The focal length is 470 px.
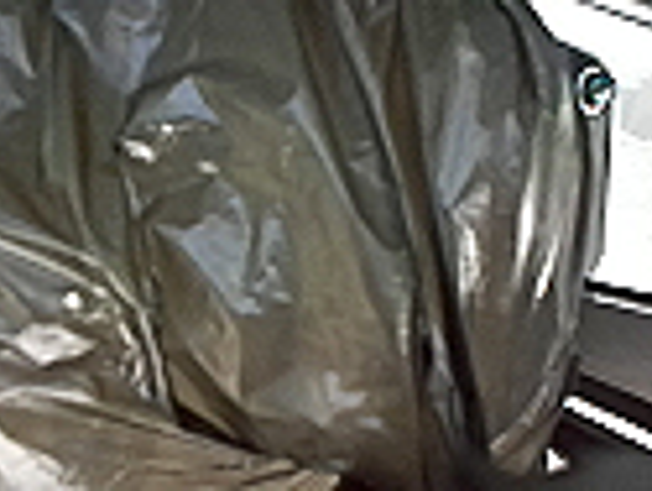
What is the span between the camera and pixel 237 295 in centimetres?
13.7

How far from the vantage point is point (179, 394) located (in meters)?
0.145

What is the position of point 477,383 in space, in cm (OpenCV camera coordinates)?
(4.4, 4.0, 13.9)

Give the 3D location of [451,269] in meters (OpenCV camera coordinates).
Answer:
(0.035, 0.007, 0.136)

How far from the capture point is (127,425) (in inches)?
5.65

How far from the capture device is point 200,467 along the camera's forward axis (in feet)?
0.466

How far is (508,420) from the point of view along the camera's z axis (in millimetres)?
144

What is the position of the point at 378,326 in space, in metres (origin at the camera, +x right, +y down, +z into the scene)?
(0.015, 0.023, 0.133)

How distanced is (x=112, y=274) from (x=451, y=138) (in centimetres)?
11.0

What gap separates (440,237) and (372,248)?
20 millimetres

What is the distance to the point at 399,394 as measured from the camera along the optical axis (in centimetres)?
13.4

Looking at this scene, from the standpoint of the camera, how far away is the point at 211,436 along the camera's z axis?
14.4 centimetres

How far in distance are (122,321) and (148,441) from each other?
0.038 meters

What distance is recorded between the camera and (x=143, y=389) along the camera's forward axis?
14.5cm

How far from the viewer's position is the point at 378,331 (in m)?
0.133

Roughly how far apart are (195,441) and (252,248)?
62 millimetres

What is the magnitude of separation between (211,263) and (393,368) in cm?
6.0

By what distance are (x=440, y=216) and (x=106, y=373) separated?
11.1 cm
